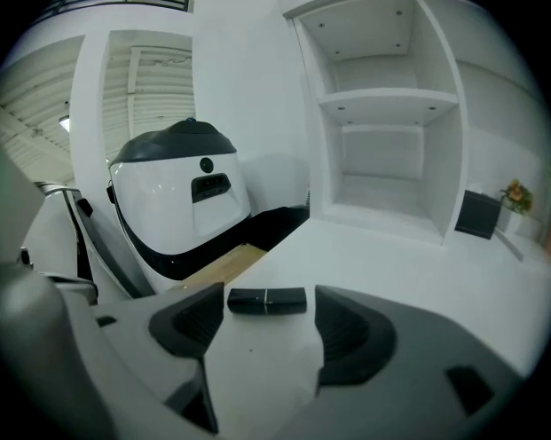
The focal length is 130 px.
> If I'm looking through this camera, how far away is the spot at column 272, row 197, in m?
Roughly 0.690 m.
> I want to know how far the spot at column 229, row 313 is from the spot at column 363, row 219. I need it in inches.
About 11.8 in apart.
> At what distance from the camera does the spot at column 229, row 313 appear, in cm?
It's about 11.3 cm away.
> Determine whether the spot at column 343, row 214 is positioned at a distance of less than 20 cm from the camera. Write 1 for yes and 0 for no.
0
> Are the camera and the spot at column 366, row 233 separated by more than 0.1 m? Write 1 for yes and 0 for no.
1
